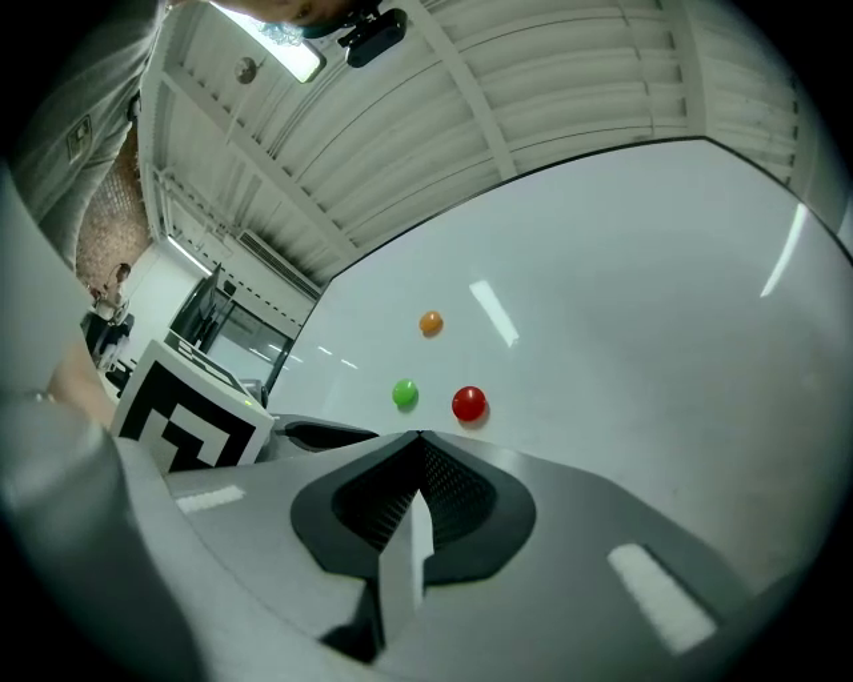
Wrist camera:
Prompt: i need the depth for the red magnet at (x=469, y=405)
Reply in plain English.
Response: The camera is separated from the red magnet at (x=469, y=405) by 15.8 centimetres.

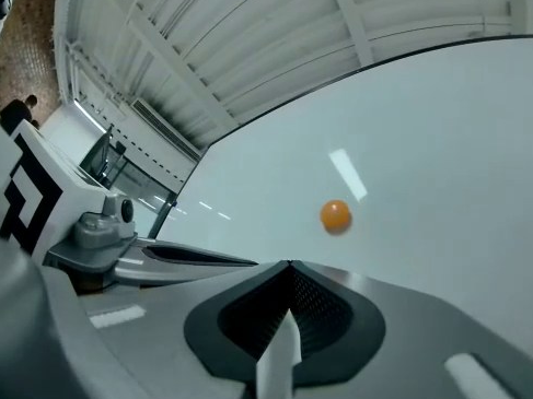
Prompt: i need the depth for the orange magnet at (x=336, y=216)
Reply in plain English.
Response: The camera is separated from the orange magnet at (x=336, y=216) by 15.5 centimetres.

